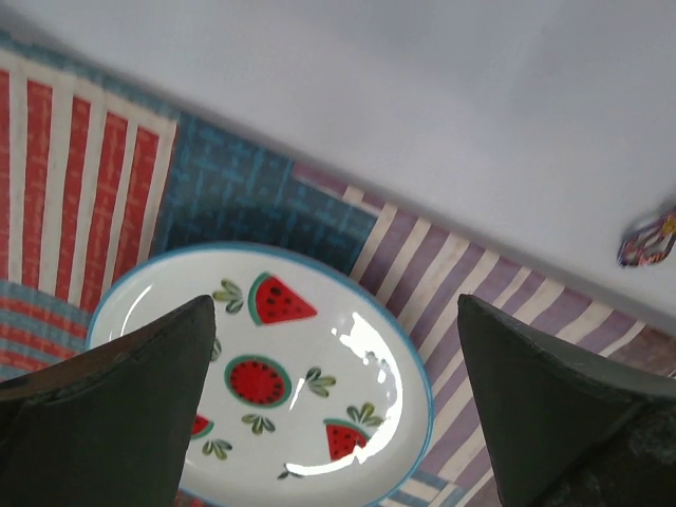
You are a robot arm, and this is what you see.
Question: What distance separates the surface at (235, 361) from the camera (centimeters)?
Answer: The depth of the surface at (235, 361) is 24.5 centimeters.

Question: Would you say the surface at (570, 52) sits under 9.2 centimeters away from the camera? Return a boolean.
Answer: False

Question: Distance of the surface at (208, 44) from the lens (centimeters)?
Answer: Along the camera's viewing axis, the surface at (208, 44) is 18.3 centimeters out.

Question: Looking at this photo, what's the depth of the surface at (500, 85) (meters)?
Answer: The distance between the lens and the surface at (500, 85) is 0.173 meters.

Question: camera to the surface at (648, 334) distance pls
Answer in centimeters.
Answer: The surface at (648, 334) sits 20.3 centimeters from the camera.

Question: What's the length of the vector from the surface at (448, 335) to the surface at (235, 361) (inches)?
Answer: Straight-line distance, the surface at (448, 335) to the surface at (235, 361): 4.9 inches.

